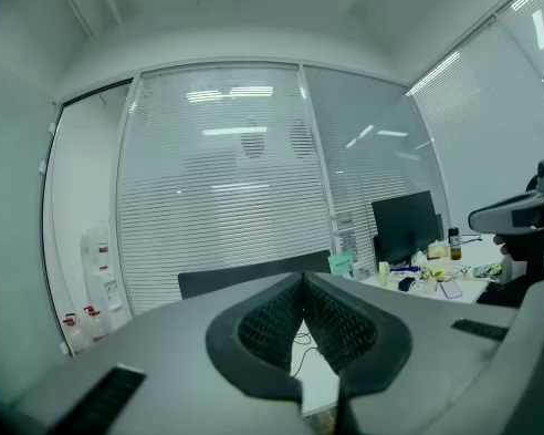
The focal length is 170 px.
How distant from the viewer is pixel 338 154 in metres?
1.028

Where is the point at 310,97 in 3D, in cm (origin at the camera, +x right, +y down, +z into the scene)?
(25.6, -88.0, 101.7)

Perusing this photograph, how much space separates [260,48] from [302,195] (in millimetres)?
1291

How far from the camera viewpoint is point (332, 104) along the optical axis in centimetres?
104.8

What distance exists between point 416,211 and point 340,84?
1.217 meters

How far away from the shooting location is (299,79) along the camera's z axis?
3.442ft

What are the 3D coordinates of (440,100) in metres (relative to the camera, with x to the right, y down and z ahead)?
(1.657, -1.144, 0.886)

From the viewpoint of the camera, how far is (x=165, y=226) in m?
0.918

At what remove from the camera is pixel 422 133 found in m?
1.136

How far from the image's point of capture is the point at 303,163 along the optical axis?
1.010 m

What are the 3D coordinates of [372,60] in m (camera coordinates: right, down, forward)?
(1.019, -1.688, 1.110)

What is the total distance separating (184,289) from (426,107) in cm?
260.5

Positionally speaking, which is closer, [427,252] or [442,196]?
[427,252]

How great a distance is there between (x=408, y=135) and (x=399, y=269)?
122.8cm

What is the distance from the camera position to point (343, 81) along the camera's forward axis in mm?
1075

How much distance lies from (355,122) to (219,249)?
1.312 meters

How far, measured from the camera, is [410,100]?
1154 mm

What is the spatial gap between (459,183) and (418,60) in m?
1.460

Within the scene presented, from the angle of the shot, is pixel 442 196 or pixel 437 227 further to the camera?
pixel 442 196

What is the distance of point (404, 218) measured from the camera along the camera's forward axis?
34.58 inches

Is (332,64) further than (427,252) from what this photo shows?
Yes
